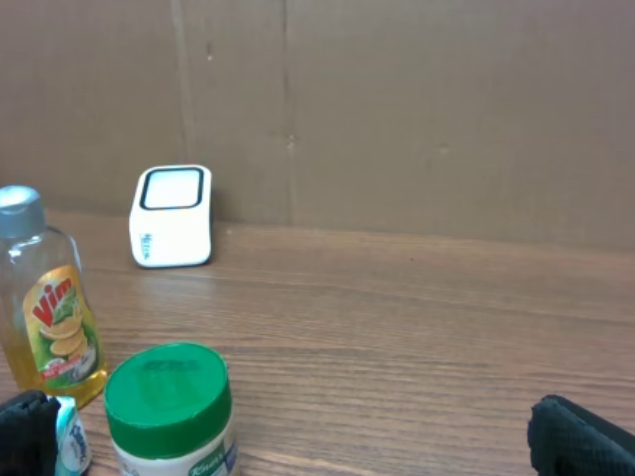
| depth order the point at (534, 338) vs the point at (350, 21) - farther | the point at (350, 21) |
| the point at (446, 83) depth (from camera) | 0.543 m |
| the point at (541, 102) distance to camera | 0.530 m |
| nearer the camera, the point at (423, 376) or the point at (346, 198) | the point at (423, 376) |
| depth at the point at (53, 337) | 0.311 m |
| dist the point at (534, 338) to the point at (350, 21) | 0.388 m |
